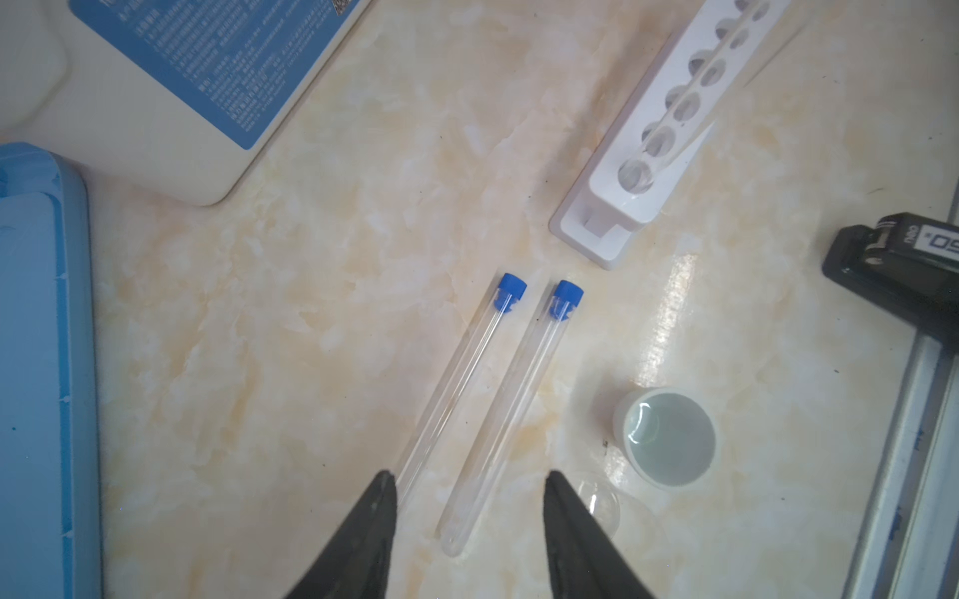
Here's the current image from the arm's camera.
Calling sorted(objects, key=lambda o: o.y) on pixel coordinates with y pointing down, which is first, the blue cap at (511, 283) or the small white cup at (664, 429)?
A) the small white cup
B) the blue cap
B) the blue cap
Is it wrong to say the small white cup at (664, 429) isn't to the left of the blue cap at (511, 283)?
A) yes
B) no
B) no
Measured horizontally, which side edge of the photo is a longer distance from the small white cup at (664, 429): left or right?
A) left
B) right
A) left
